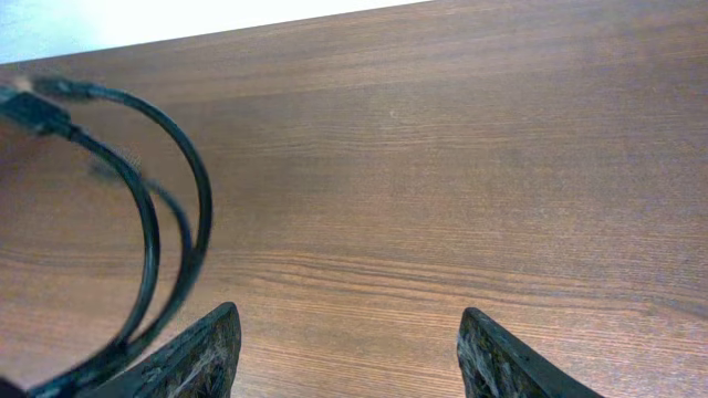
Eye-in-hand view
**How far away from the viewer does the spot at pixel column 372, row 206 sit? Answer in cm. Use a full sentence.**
The spot at pixel column 372, row 206 sits 41.3 centimetres from the camera.

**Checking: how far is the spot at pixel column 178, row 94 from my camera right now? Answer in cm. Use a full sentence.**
In camera coordinates, the spot at pixel column 178, row 94 has a depth of 58.0 centimetres.

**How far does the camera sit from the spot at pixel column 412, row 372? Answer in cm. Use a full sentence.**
Seen from the camera, the spot at pixel column 412, row 372 lies at a depth of 33.6 centimetres.

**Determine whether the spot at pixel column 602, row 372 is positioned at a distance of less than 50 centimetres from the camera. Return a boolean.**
True

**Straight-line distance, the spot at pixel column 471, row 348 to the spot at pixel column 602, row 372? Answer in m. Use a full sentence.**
distance from the spot at pixel column 471, row 348 to the spot at pixel column 602, row 372 is roughly 0.302 metres

